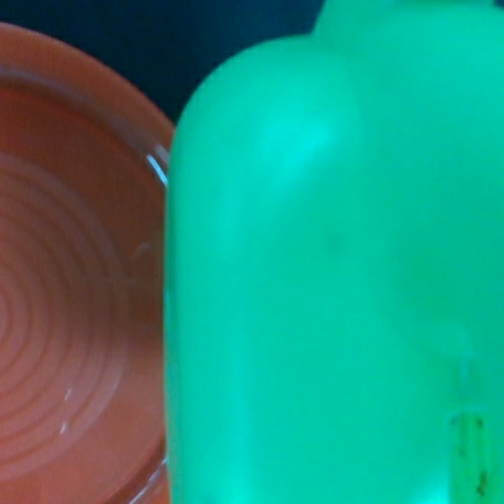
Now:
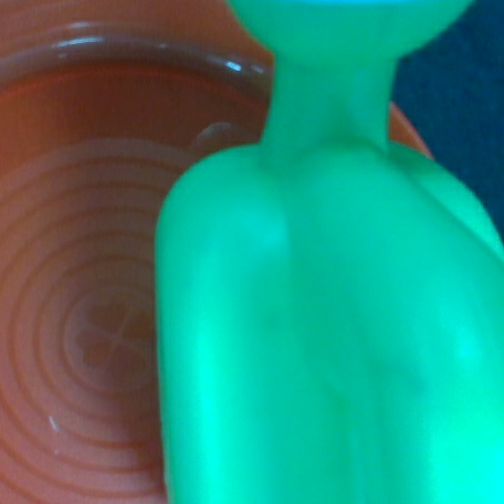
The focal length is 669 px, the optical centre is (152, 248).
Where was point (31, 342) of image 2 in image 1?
out of view
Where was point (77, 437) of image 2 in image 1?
out of view
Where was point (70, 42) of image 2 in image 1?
out of view
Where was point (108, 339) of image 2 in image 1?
out of view
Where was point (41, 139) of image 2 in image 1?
out of view
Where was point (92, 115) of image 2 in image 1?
out of view
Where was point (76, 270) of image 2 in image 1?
out of view
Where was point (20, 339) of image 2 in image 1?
out of view
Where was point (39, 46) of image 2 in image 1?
out of view
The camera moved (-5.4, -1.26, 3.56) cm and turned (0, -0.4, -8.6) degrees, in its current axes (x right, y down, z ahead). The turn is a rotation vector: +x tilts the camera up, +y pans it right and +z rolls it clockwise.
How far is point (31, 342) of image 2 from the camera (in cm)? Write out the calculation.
In image 1: out of view, so can't triangulate
Depth by eye ≈ 18.8 cm
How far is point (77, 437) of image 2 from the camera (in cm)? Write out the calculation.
In image 1: out of view, so can't triangulate
Depth by eye ≈ 18.8 cm
